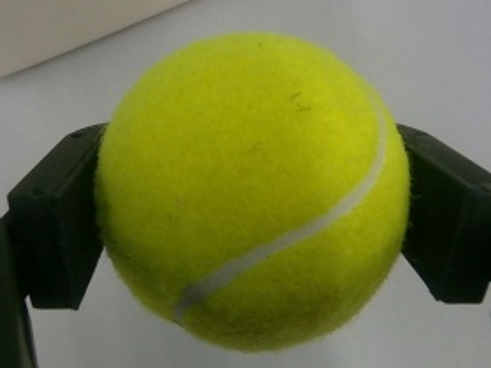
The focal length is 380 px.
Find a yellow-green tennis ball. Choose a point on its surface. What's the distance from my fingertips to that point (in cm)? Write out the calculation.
Where the fingertips would meet: pixel (246, 178), depth ≈ 11.2 cm
Yellow-green tennis ball: pixel (250, 182), depth ≈ 6.5 cm
Ahead = object depth − fingertip depth = 6.5 − 11.2 = -4.7 cm
Right of the fingertips ≈ -0.3 cm
Down from the fingertips ≈ -0.2 cm
Straight-line distance = √(ahead² + right² + down²) = √((-4.7)² + (-0.3)² + (-0.2)²) = 4.7 cm
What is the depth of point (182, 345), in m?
0.19
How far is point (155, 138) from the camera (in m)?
0.07
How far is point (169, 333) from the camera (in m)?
0.20
